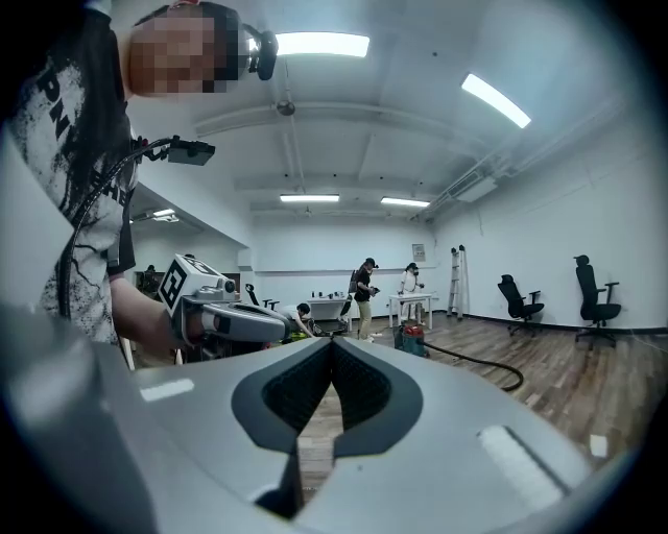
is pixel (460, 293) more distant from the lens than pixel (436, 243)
no

